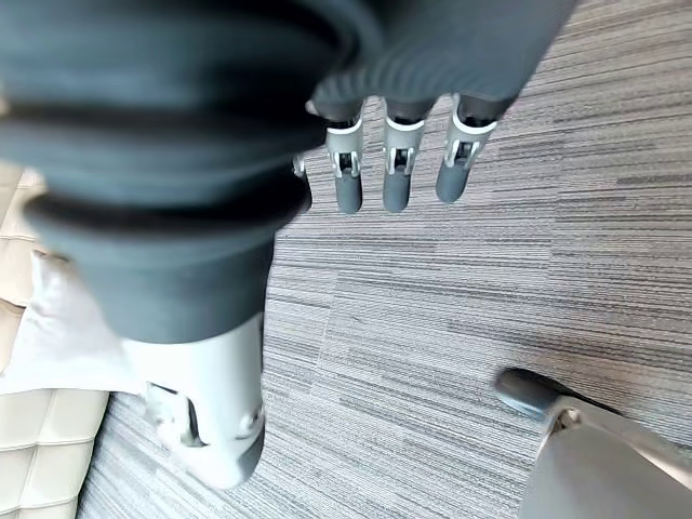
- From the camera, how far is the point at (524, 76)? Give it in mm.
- 82 mm.
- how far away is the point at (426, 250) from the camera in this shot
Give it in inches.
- 27.9 in.
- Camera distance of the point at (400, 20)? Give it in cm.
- 6.3 cm.
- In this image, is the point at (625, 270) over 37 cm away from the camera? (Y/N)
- Y.
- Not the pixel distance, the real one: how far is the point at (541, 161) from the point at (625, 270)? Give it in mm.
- 233 mm.
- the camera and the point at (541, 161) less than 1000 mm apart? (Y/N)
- Y.
